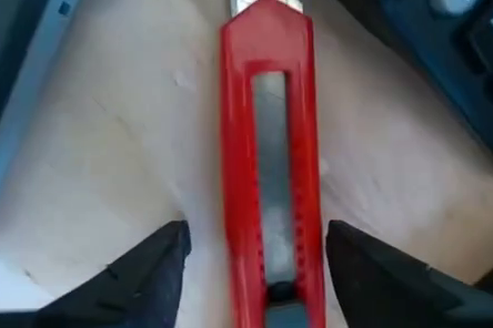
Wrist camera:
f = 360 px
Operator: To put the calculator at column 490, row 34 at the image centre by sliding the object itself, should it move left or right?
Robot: Left
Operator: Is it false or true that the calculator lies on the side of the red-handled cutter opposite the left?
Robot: True
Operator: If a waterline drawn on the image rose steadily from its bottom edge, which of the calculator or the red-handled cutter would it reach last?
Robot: The calculator
